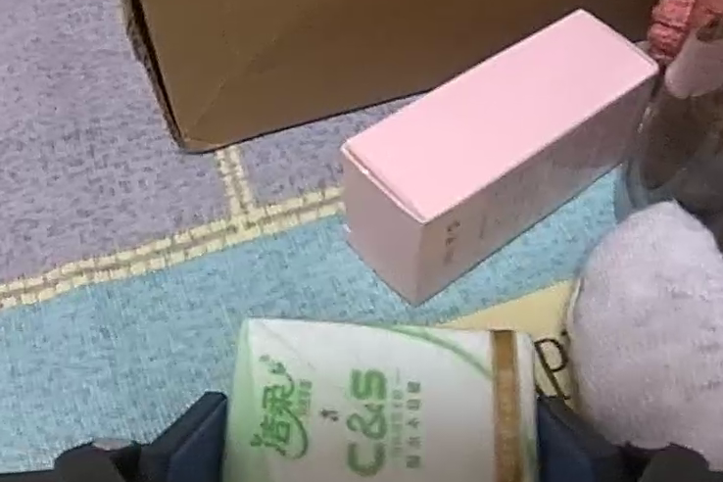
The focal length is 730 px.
Along the image's vertical axis, the pink box located at <465, 168> is displaced from the white sock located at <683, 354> in this direction: up.
The photo shows the pink box located at <465, 168>, relative to the white sock, on the left.
